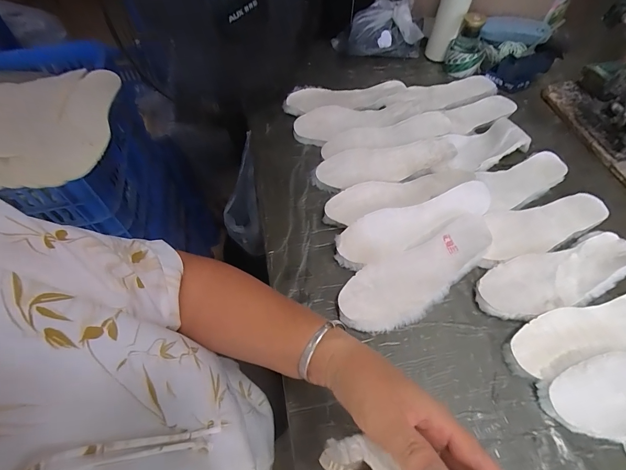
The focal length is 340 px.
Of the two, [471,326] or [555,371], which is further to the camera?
[471,326]

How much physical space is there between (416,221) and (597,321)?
277mm

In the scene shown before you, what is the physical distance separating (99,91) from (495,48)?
2.823ft

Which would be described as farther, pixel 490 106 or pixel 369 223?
pixel 490 106

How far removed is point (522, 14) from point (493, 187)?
1.577 feet

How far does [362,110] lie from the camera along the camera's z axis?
73.6 cm

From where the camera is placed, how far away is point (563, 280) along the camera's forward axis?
50.4 centimetres

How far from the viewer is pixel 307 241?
22.31 inches

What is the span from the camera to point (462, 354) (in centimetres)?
46.1

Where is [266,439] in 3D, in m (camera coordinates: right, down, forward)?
(-0.058, 0.253, 0.421)

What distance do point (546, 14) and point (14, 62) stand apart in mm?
1267

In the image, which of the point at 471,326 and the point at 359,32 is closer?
the point at 471,326

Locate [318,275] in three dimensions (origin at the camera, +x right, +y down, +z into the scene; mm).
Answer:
(8, 63, 529)

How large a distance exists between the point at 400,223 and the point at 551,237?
0.240 metres

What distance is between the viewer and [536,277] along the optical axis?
0.508 meters

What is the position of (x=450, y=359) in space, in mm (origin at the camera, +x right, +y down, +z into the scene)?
(185, 168, 458)

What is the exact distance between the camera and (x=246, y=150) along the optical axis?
28.82 inches

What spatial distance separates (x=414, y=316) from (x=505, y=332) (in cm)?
12.7

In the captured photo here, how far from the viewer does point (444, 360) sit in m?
0.457

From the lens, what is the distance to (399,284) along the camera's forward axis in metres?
0.504

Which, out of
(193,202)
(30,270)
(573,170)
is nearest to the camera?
(30,270)

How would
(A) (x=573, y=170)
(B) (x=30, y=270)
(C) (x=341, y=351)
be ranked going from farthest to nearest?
(A) (x=573, y=170) → (C) (x=341, y=351) → (B) (x=30, y=270)

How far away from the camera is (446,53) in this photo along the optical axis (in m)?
0.834
